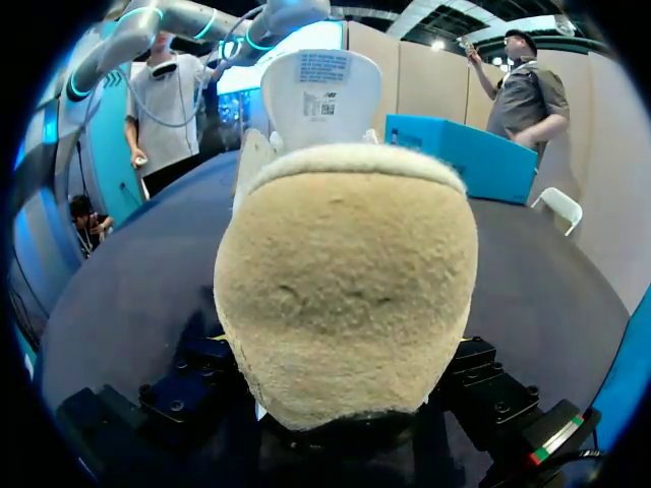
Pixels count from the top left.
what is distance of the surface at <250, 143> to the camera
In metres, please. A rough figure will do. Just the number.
0.09
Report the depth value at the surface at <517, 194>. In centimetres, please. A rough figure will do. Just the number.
37
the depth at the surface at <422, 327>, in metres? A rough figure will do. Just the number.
0.05
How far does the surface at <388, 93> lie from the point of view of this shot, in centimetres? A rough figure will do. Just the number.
166
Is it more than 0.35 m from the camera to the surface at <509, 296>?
No.
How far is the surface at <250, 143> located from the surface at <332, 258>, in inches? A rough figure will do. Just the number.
3
